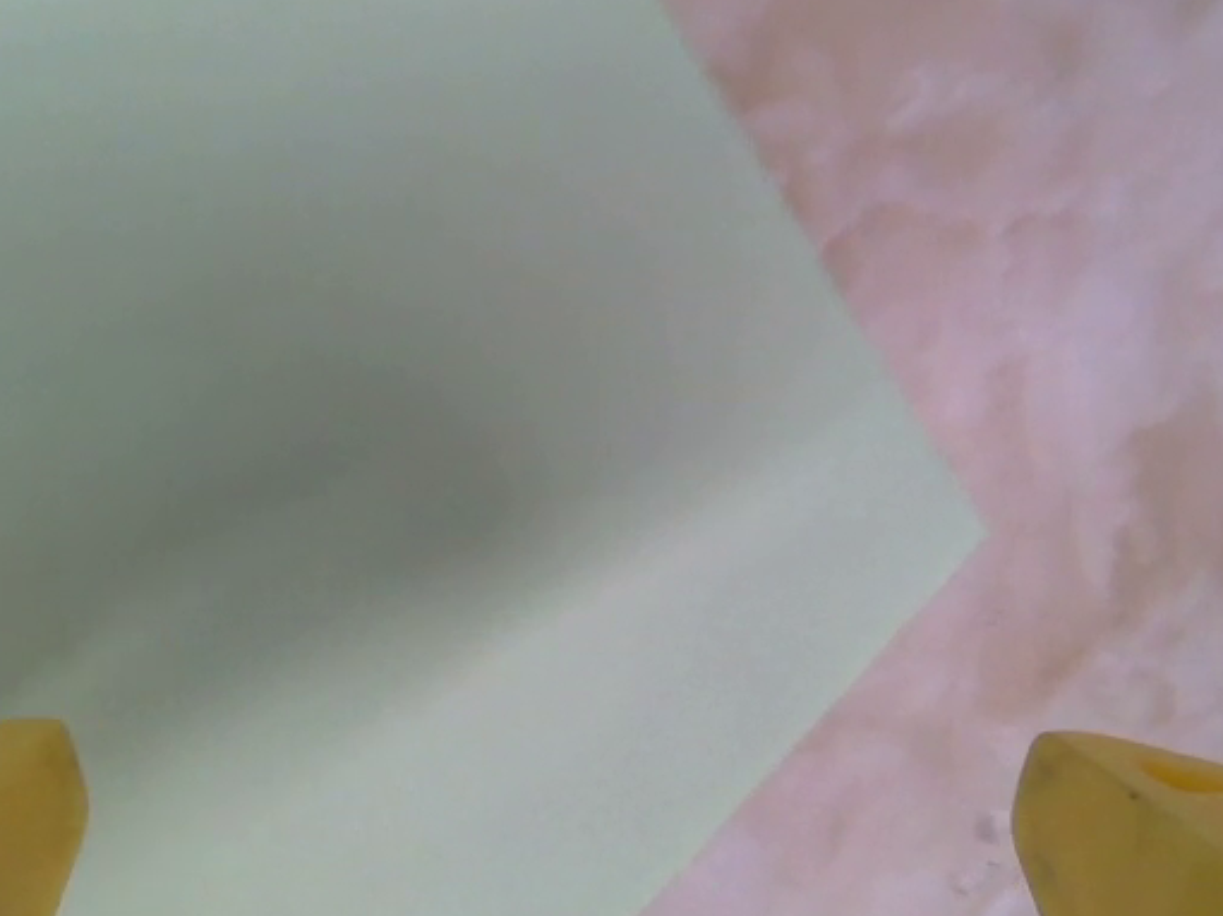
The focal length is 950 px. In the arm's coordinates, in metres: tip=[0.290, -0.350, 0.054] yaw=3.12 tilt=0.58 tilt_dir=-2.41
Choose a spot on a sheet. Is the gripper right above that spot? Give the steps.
Sheet: at (320, 327)
Going straight down, the gripper lands at: (432, 665)
Gap right in the picture ≈ -0.015 m
Gap up in the picture ≈ 0.046 m
Picture right, in the arm's axes = (cos(yaw), sin(yaw)) = (cos(3.12), sin(3.12)) = (-1.000, 0.022)
Picture up, in the arm's axes = (-sin(yaw), cos(yaw)) = (-0.022, -1.000)
Move = gap right × picture right + gap up × picture up = -0.015 × (-1.000, 0.022) + 0.046 × (-0.022, -1.000) = (0.014, -0.046) m
New position = tip + move = (0.290, -0.350) + (0.014, -0.046) = (0.304, -0.396) m
Distance to move = √(0.014² + (-0.046)²) = 0.048 m
Lined up (within 0.02 m)? 0.048 ≥ 0.02, so no
